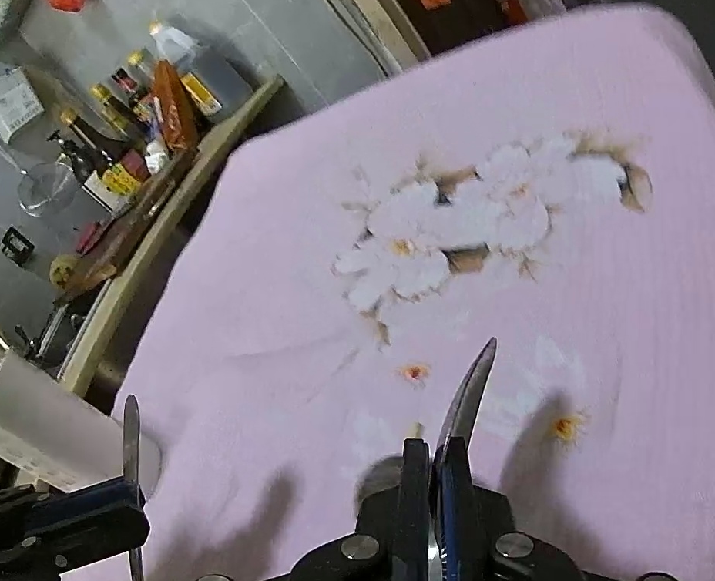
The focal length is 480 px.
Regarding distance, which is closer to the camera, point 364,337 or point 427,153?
point 364,337

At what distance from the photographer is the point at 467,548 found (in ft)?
0.246

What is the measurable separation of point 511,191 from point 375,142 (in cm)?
16.5

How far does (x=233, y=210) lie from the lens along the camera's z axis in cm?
46.1

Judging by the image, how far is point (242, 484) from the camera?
223 mm

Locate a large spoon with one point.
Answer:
(471, 390)

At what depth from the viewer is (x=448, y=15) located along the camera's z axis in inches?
50.63

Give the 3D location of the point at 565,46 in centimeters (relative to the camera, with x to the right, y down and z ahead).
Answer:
(14.5, -18.4, 29.2)

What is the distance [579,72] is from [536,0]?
1365mm

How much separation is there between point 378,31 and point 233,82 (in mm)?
284

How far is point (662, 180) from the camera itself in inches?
7.01

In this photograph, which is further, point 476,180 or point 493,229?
point 476,180

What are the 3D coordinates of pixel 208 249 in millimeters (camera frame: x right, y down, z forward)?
(-146, -41, 447)

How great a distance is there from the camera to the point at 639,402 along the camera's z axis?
0.424ft

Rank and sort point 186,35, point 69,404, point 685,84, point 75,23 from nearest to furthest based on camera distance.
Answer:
point 685,84 < point 69,404 < point 186,35 < point 75,23

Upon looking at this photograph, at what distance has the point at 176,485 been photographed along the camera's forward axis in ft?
0.858

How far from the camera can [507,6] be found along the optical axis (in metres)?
1.318

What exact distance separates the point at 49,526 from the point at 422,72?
0.419m
